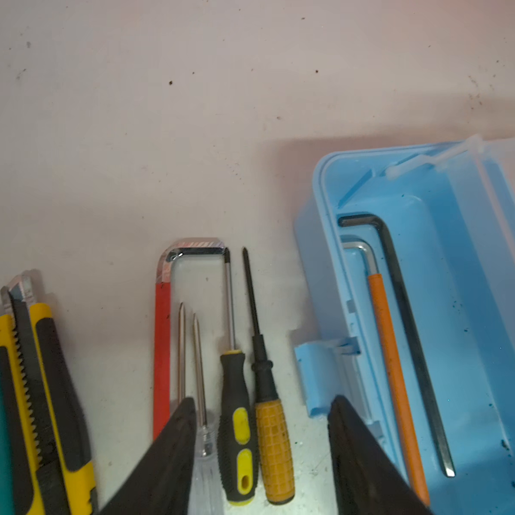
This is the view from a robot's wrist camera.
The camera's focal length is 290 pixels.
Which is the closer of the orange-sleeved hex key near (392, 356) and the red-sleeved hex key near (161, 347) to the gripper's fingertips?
red-sleeved hex key
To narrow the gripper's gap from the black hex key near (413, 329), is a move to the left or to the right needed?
right
